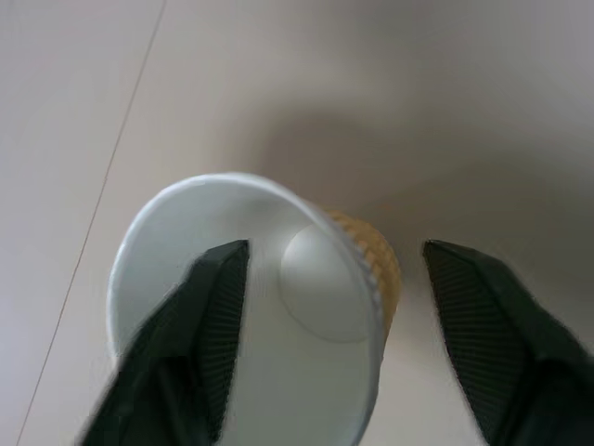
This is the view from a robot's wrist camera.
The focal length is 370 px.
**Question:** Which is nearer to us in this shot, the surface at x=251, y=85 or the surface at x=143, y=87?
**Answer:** the surface at x=251, y=85

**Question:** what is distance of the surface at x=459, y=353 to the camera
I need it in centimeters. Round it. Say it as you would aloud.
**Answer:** eight centimetres

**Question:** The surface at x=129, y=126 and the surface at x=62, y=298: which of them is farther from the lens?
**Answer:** the surface at x=62, y=298

